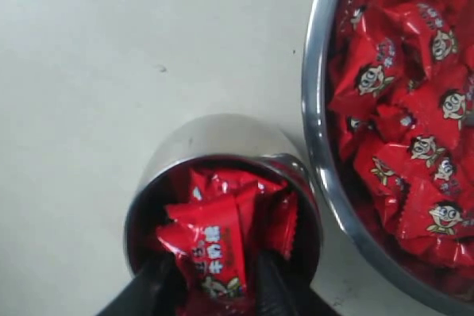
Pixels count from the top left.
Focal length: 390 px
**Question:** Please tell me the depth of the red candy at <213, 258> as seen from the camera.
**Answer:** The red candy at <213, 258> sits about 11.8 centimetres away.

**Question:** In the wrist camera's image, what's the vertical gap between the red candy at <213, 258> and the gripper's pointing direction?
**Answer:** 0.7 centimetres up in the tool frame.

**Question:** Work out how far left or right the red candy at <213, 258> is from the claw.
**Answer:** Roughly 0.1 centimetres to the left for the red candy at <213, 258>.

